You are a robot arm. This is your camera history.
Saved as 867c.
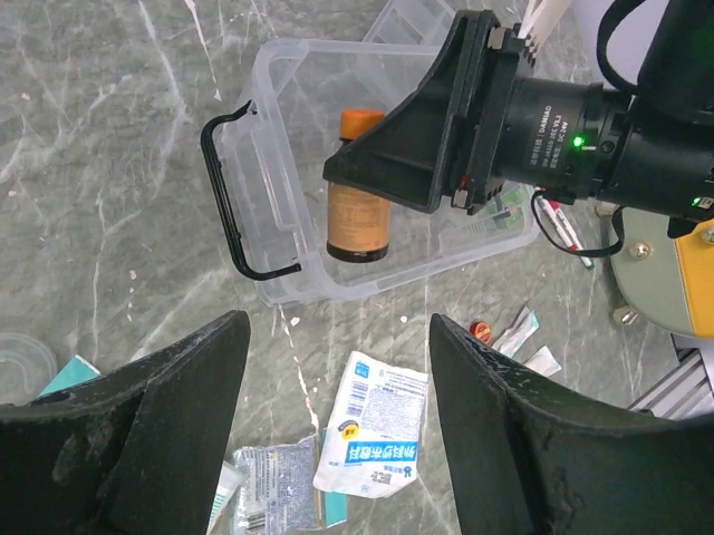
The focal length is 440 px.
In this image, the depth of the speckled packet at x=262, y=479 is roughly 0.321m.
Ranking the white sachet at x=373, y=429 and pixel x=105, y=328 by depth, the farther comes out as the white sachet at x=373, y=429.
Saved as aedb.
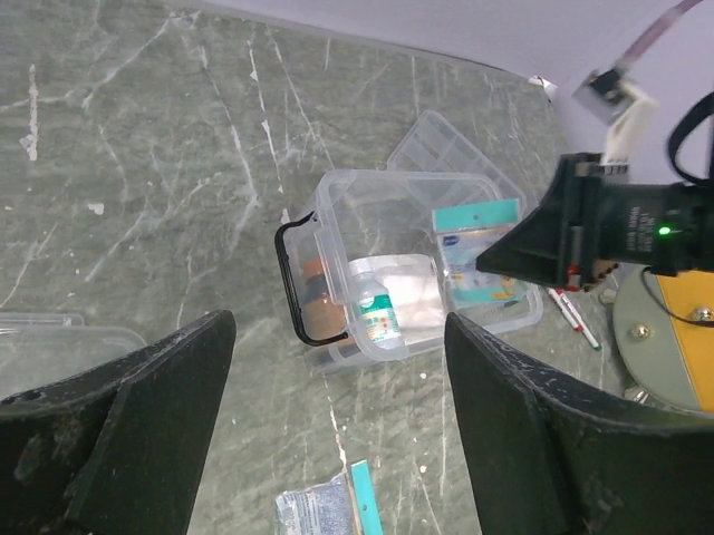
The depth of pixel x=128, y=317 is 0.367m.
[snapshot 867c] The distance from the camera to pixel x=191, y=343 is 0.113m.
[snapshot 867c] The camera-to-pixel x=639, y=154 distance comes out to 0.204m.
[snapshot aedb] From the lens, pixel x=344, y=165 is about 0.541m away.
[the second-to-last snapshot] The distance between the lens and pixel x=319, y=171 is 0.403m.
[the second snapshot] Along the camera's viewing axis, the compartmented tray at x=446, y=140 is 0.651m out.
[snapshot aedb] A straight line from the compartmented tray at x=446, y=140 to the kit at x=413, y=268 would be 0.241m long.
